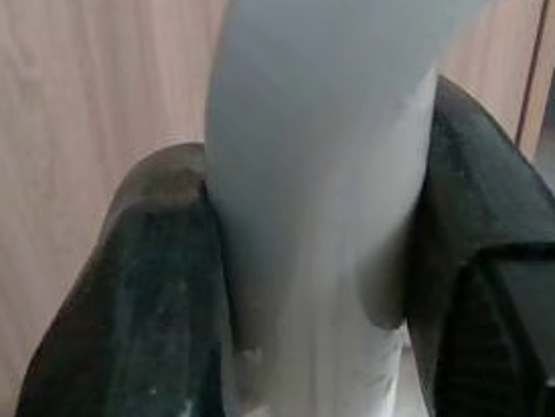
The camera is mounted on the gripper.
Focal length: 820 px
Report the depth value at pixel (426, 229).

74 millimetres

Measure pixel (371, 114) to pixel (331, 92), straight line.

4 millimetres

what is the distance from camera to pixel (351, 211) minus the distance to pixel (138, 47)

-494 millimetres

